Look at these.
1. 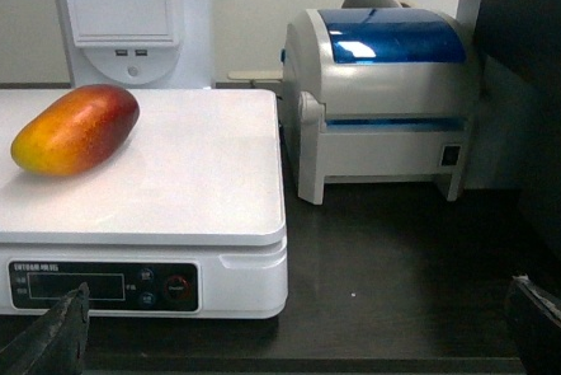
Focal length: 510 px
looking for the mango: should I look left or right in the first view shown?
left
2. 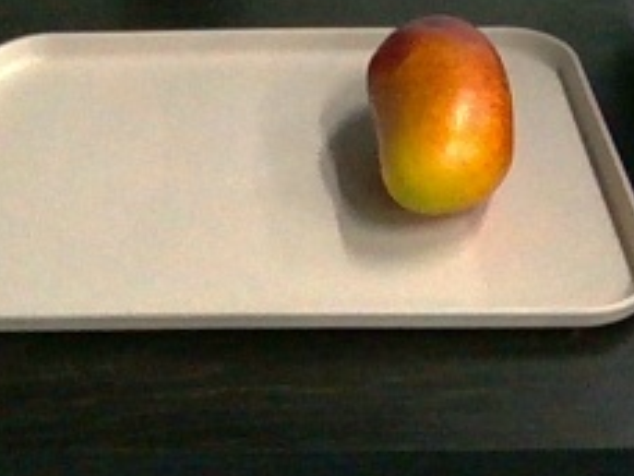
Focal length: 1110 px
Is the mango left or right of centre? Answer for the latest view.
right
